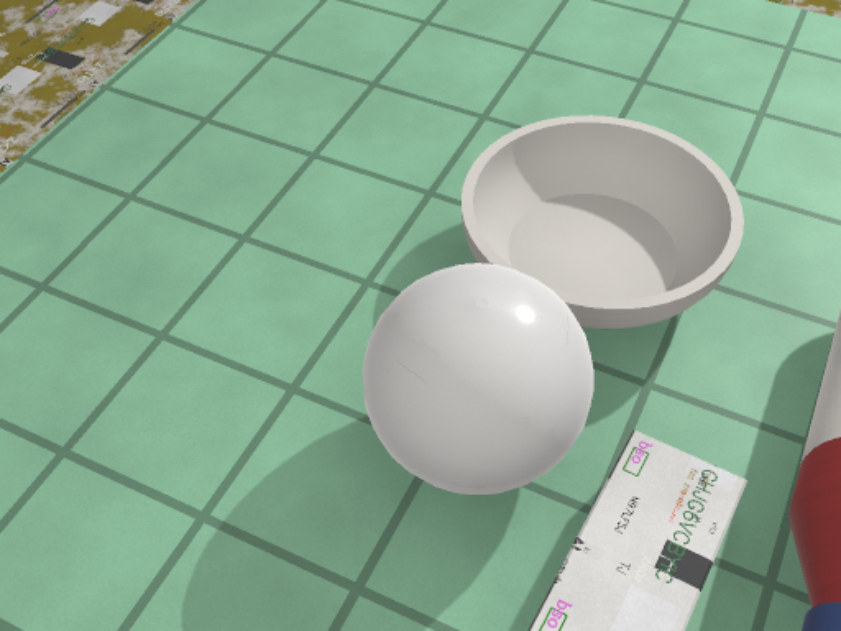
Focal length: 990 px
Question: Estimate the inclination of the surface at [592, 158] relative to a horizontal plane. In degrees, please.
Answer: 57

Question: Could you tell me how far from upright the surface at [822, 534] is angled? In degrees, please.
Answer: 25

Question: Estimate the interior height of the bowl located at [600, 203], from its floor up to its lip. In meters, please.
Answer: 0.023

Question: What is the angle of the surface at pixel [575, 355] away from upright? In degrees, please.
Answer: 36

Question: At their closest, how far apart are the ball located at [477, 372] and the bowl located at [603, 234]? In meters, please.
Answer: 0.008

